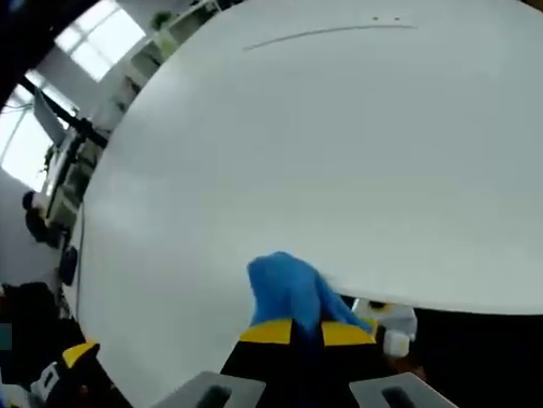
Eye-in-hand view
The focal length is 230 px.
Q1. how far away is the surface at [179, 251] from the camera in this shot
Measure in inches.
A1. around 8.2 in

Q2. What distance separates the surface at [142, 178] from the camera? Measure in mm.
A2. around 306 mm

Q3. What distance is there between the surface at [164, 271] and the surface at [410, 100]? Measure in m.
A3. around 0.291 m

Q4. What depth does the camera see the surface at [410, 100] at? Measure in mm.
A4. around 163 mm

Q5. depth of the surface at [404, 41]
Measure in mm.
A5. around 201 mm

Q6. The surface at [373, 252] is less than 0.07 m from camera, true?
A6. no

